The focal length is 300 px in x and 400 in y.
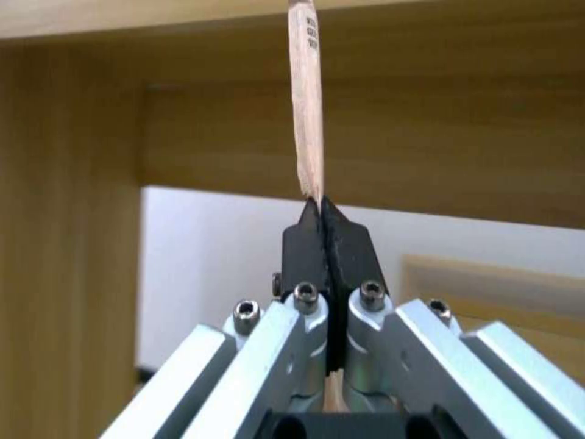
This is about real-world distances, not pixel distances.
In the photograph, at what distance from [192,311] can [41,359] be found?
52.1 cm

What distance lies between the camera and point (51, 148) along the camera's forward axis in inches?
21.81

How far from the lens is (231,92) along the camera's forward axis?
2.168 ft

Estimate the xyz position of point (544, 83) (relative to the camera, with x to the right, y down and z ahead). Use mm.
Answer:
(404, -163, 471)

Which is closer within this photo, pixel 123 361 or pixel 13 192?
pixel 13 192

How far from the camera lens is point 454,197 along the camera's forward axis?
20.98 inches

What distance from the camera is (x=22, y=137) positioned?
1.671ft

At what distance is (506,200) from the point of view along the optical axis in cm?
50.5

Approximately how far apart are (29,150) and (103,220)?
0.595 feet

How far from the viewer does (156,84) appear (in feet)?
2.280

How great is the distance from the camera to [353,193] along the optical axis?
59.0 centimetres

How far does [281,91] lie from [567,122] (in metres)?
0.497

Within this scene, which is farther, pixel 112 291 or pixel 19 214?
pixel 112 291

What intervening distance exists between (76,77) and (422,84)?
0.677 metres

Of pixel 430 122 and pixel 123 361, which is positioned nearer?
pixel 430 122

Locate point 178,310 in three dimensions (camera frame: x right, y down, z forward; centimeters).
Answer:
(-43.1, 25.5, 108.2)

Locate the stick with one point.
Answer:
(306, 110)

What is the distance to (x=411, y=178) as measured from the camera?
21.91 inches
